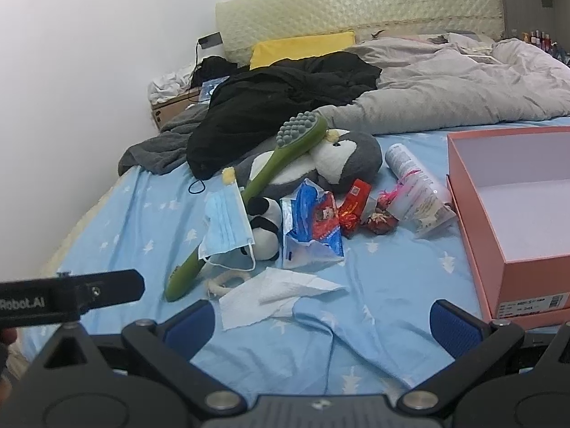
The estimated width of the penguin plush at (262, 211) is 4.8cm.
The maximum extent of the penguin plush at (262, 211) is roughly 10.6cm.
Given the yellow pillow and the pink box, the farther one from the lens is the yellow pillow.
